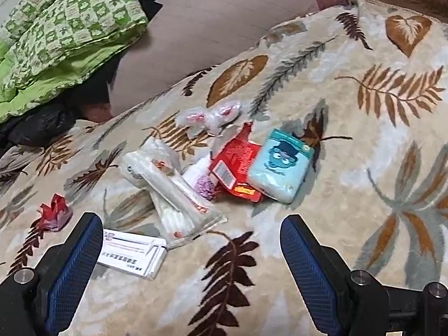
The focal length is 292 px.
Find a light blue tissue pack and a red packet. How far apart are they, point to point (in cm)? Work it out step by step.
Light blue tissue pack: pixel (282, 166), depth ≈ 29.5 cm
Red packet: pixel (237, 166), depth ≈ 32.8 cm
Difference in the image plane ≈ 4.3 cm
Depth difference = 32.8 − 29.5 = 3.3 cm
Total distance = √(difference in the image plane² + depth difference²) = √(4.3² + 3.3²) = 5.4 cm
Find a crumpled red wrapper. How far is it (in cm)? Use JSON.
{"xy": [54, 213], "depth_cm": 42.2}
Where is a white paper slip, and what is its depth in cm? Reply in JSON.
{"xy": [133, 253], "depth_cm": 31.5}
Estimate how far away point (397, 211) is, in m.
0.210
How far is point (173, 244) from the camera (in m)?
0.315
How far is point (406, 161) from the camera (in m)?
0.240
